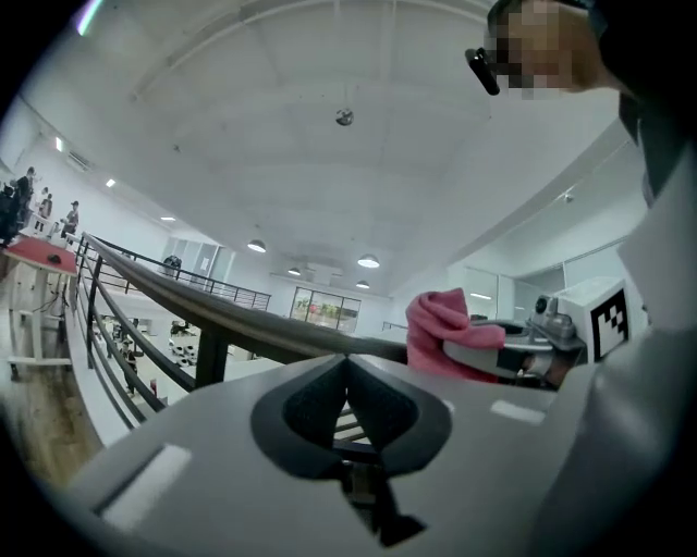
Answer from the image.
(1) The wide white ceiling at (326, 162) is how far from point (358, 213)? Give it in m. Roughly is fine. Number only.
Solution: 1.5
(2) What's the depth to the wide white ceiling at (326, 162)? Give it in m. Roughly is fine. Number only.
Solution: 2.6
(3) Quick one: depth of point (349, 214)? Give it in m. Roughly is fine. Number only.
Solution: 3.9
